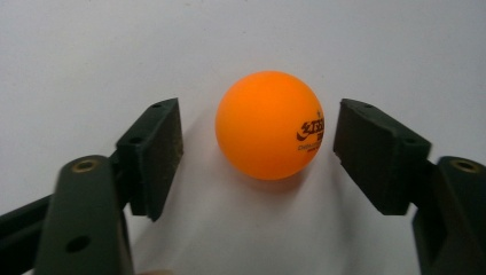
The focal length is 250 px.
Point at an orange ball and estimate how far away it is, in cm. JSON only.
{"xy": [271, 114], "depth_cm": 7.5}
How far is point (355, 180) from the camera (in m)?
0.087
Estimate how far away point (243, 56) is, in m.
0.132
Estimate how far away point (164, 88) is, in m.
0.120
